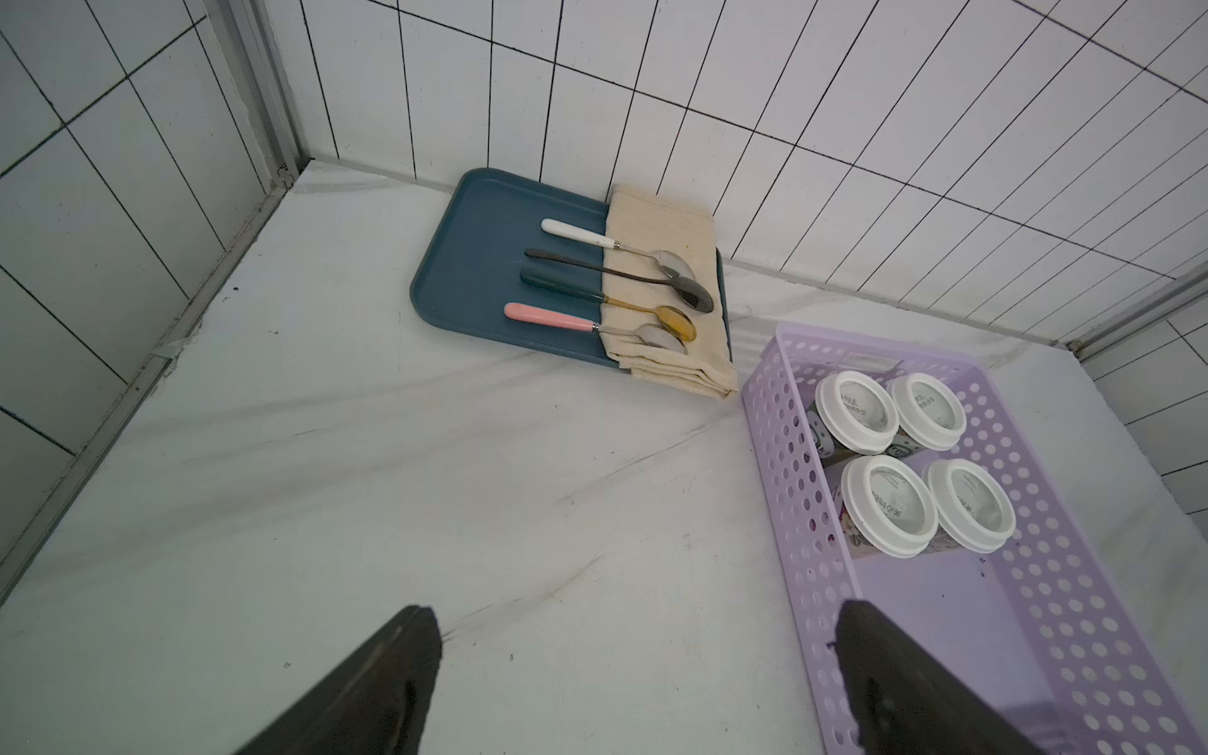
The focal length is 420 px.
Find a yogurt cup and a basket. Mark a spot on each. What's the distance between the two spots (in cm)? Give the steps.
Yogurt cup: pixel (928, 407), depth ≈ 39.1 cm
Basket: pixel (1021, 617), depth ≈ 37.8 cm
Gap in the image plane ≈ 19.1 cm
Depth gap = 39.1 − 37.8 = 1.3 cm
Distance = √(gap in the image plane² + depth gap²) = √(19.1² + 1.3²) = 19.1 cm
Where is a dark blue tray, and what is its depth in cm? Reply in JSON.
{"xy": [467, 276], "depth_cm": 40.6}
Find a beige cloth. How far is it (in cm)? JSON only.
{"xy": [652, 224], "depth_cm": 49.4}
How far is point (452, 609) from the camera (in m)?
0.264
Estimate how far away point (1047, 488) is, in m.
0.367
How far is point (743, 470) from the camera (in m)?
0.385
